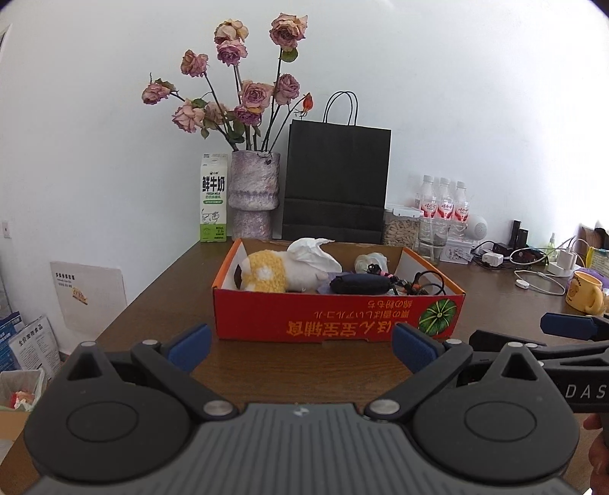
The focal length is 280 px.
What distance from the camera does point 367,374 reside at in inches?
11.48

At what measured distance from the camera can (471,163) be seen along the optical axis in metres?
0.76

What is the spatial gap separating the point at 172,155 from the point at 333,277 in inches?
25.69

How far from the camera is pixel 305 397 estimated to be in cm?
25.7

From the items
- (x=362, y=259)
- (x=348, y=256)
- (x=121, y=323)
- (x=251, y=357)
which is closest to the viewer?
(x=251, y=357)

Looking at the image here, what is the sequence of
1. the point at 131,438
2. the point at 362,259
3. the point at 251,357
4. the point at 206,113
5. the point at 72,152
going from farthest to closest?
the point at 72,152, the point at 206,113, the point at 362,259, the point at 251,357, the point at 131,438

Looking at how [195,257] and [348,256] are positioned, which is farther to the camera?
[195,257]

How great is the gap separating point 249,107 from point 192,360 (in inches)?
22.07

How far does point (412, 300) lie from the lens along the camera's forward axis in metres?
0.33

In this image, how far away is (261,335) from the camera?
0.33m

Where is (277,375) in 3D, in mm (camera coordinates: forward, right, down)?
(285, -27, 129)

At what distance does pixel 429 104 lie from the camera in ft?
2.34

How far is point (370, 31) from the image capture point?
64.2cm

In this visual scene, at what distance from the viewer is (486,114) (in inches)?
27.97

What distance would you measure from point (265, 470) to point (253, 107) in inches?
24.41

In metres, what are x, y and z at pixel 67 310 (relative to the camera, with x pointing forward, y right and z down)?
(0.916, -1.034, 0.246)

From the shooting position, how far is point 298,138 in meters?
0.66

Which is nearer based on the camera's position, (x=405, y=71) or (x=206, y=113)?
(x=206, y=113)

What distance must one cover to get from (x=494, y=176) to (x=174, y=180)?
103.7 cm

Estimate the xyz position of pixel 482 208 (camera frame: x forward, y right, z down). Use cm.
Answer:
(80.7, 60.4, -15.7)

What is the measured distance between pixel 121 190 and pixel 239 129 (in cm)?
47.2

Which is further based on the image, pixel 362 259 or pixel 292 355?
pixel 362 259

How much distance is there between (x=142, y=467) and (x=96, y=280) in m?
1.13
